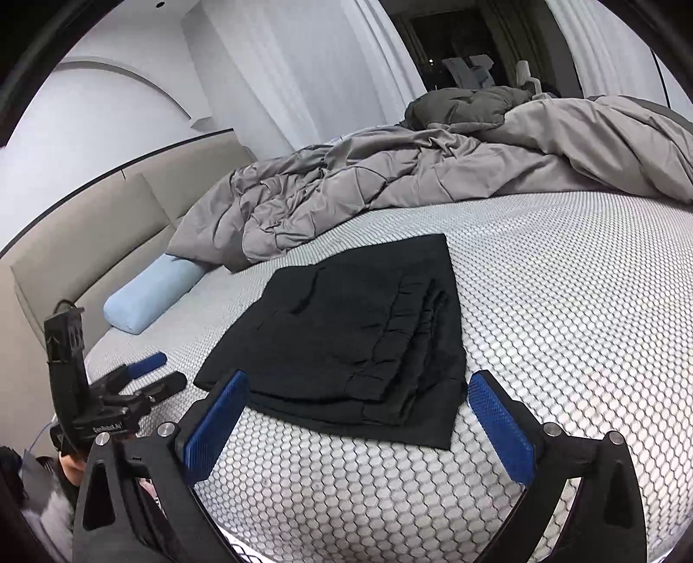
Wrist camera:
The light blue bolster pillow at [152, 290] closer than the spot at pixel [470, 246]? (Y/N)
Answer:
N
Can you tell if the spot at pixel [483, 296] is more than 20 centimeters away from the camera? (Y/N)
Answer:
Y
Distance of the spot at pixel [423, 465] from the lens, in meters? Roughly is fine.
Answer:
about 0.16 meters
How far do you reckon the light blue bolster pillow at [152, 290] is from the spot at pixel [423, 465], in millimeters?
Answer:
about 977 millimeters
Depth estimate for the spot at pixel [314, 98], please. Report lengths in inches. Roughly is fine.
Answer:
about 61 inches
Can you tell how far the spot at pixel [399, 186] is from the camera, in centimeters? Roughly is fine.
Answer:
about 66 centimeters
